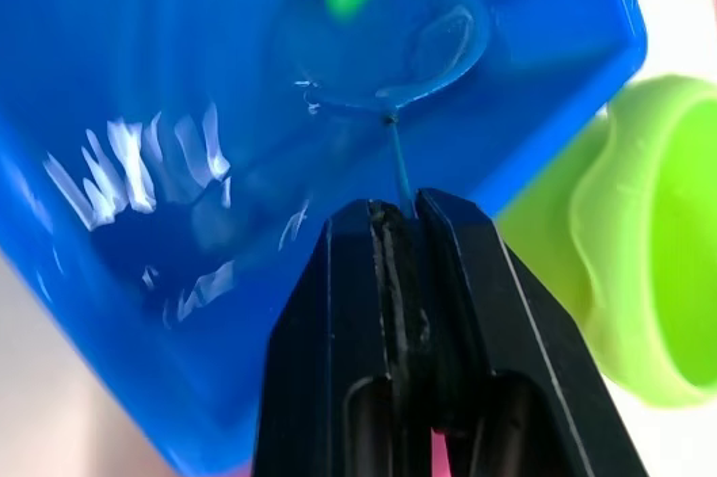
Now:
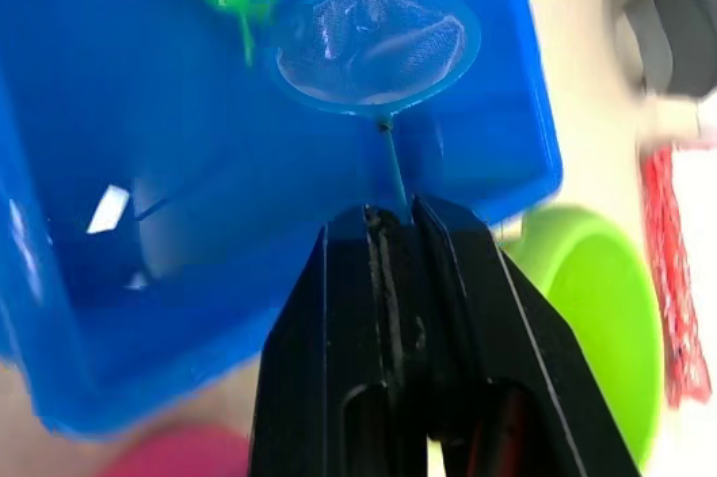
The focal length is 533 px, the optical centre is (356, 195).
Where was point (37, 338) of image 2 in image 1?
moved
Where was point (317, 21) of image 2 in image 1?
moved
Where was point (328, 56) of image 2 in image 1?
moved
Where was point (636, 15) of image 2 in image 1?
out of view
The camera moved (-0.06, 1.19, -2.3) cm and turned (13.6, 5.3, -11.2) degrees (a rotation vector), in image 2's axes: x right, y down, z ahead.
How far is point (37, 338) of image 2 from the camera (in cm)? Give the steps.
In image 1: it moved, so can't triangulate
Depth by eye: about 9.9 cm
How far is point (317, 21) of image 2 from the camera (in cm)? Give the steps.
In image 1: it moved, so can't triangulate
Depth by eye: about 19.2 cm
